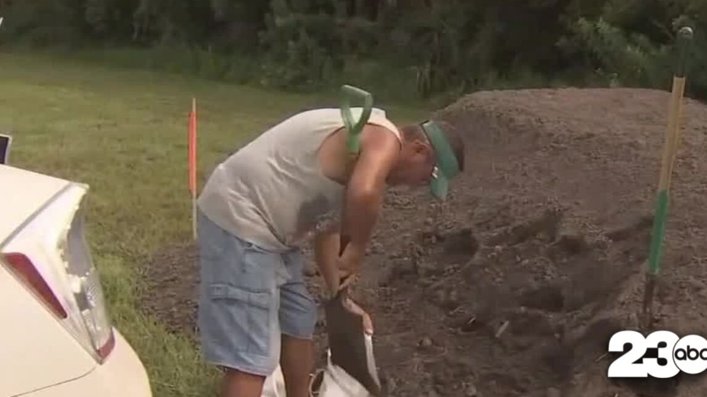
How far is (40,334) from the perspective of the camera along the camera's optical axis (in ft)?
8.03

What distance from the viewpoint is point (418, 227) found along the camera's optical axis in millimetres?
6114

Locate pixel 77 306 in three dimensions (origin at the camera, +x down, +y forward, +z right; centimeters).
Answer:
(24, 260, -62)

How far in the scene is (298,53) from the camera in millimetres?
16688

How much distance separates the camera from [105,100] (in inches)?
518

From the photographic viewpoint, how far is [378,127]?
11.1 feet

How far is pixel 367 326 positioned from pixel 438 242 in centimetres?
203

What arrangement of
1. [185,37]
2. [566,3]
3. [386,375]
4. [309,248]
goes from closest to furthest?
1. [386,375]
2. [309,248]
3. [566,3]
4. [185,37]

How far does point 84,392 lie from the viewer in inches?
99.3

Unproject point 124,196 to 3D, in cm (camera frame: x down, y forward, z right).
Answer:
(-1, 786, -156)

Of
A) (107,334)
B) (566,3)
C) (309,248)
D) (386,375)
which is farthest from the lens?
(566,3)

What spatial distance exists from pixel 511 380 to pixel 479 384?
12 cm

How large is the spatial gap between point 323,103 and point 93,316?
39.4ft

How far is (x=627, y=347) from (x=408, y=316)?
4.54 ft

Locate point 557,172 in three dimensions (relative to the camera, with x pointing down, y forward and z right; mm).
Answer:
(-133, 5748, 1021)

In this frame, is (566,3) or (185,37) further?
(185,37)

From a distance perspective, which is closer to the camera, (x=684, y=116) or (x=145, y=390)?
(x=145, y=390)

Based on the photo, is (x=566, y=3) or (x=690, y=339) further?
(x=566, y=3)

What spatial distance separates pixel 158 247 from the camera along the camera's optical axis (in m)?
6.59

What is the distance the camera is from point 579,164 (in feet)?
18.6

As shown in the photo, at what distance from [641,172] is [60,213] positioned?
331 cm

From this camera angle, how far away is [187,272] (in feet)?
19.7

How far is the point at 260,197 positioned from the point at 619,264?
5.90 feet
